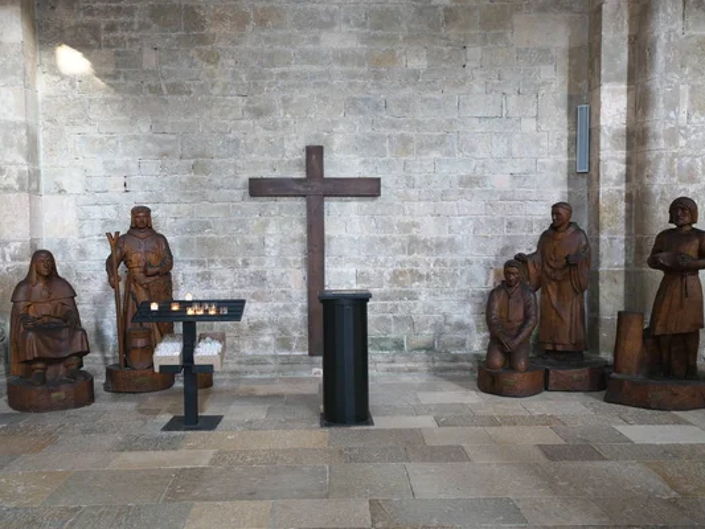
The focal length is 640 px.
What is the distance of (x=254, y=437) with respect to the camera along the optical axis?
191 inches

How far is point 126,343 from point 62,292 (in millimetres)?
779

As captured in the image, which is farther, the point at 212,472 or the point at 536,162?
the point at 536,162

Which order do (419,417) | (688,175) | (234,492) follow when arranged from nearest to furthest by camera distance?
1. (234,492)
2. (419,417)
3. (688,175)

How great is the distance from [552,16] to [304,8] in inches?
108

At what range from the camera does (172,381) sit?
6.48 meters

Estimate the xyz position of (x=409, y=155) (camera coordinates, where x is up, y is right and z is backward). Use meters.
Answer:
(1.22, 0.63, -7.20)

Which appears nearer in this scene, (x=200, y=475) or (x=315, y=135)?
(x=200, y=475)

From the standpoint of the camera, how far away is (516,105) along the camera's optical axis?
7.22m

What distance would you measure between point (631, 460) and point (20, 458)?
163 inches

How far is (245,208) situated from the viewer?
7160mm

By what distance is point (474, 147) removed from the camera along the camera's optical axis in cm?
722

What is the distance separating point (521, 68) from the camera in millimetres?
7217

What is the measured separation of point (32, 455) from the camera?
4.49 meters

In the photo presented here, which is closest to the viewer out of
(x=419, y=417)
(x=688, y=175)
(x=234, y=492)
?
(x=234, y=492)

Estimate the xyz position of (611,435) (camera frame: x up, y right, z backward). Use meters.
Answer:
(-1.27, 1.93, -4.82)

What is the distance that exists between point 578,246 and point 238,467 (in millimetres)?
3958

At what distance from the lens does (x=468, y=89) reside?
7.20 metres

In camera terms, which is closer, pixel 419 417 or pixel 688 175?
pixel 419 417

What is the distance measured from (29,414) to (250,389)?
198 centimetres

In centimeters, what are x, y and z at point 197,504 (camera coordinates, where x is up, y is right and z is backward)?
(-136, -88, -364)

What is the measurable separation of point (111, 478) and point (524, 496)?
253 cm

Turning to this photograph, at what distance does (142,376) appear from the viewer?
20.5ft
